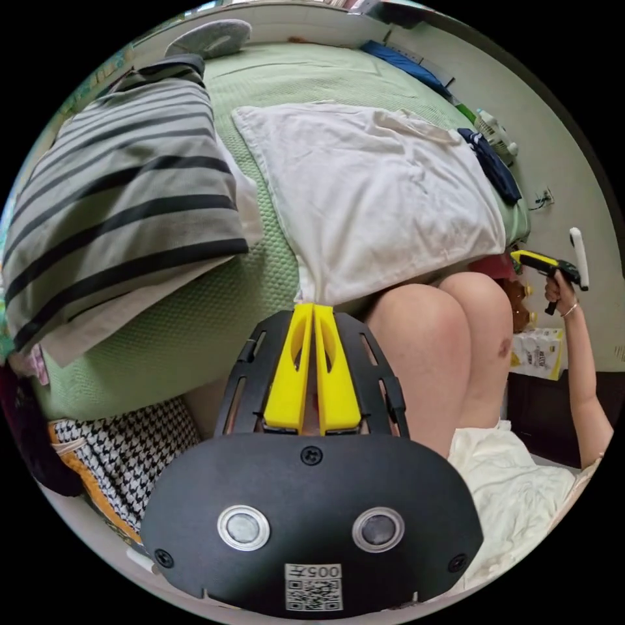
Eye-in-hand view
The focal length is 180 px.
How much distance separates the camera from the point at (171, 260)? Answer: I'd estimate 100 millimetres.
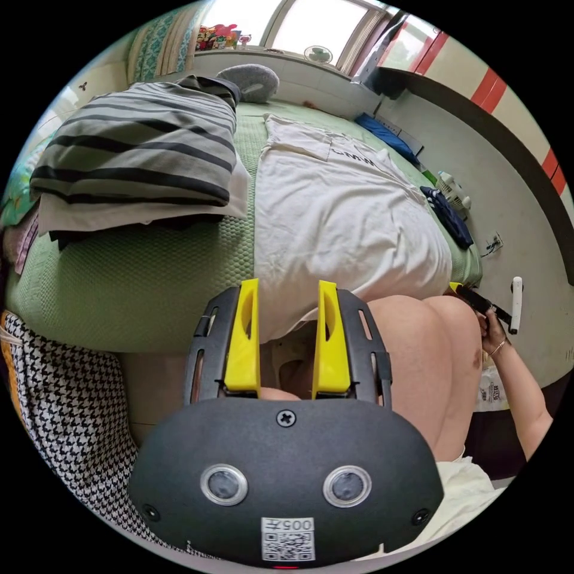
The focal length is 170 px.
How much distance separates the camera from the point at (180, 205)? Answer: I'd estimate 135 millimetres.
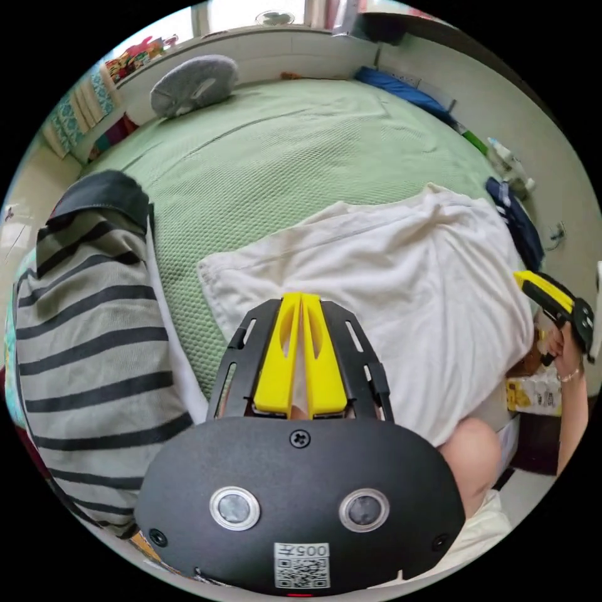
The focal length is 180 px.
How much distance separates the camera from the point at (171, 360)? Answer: I'd estimate 123 millimetres.
